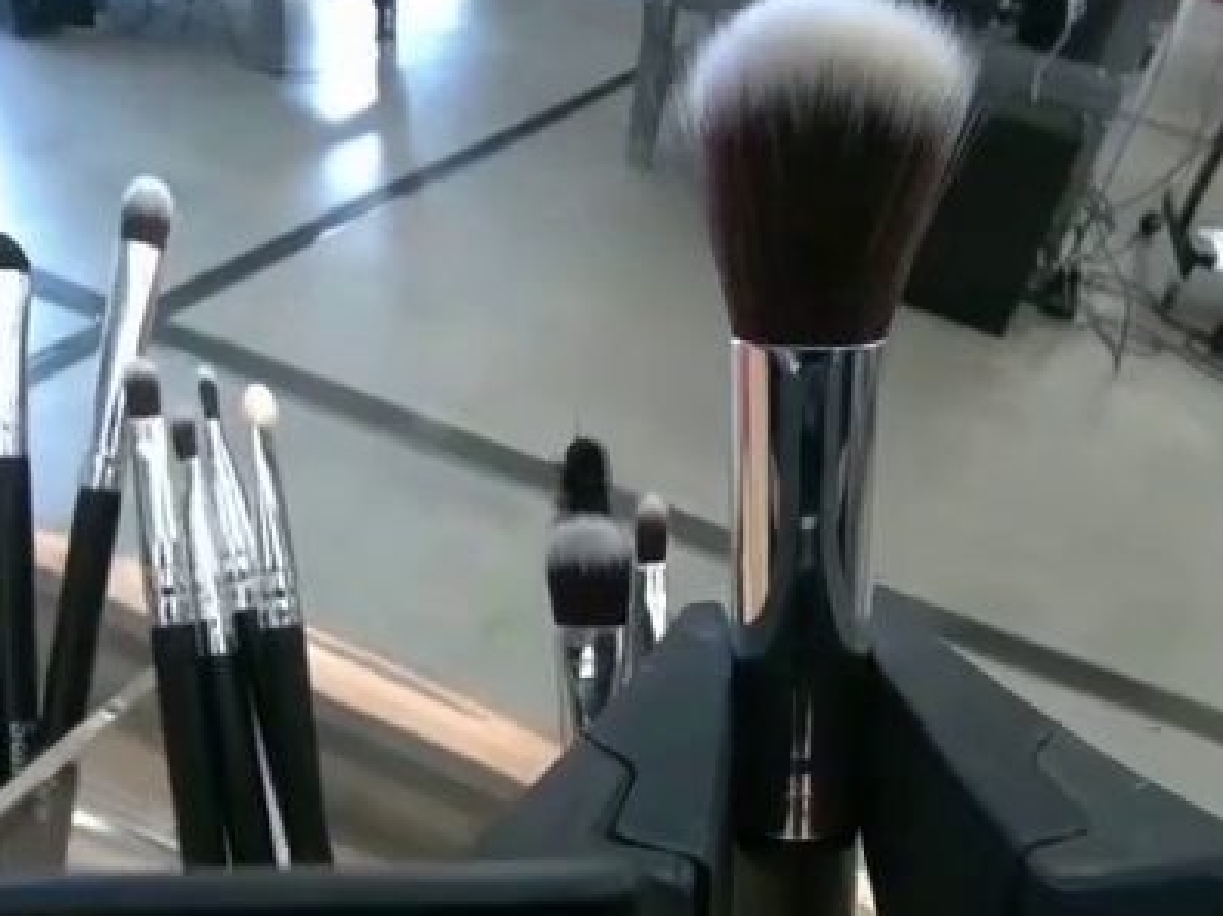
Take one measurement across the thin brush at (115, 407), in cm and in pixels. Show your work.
Physical size ~ 9.1 cm
Edge pixels: (62, 734), (152, 181)
Size in the image = sqrt((152 - 62)**2 + (734 - 181)**2) = 560 px
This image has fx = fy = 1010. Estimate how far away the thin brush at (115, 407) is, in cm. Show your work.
Distance = focal length * physical size / size in the image = 1010 * 9.1 / 560 = 16.4 cm
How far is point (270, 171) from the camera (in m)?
2.439
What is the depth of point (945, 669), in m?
0.087
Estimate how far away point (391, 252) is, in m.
2.208
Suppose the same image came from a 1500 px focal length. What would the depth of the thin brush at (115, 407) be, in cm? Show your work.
Distance = focal length * physical size / size in the image = 1500 * 9.1 / 560 = 24.4 cm
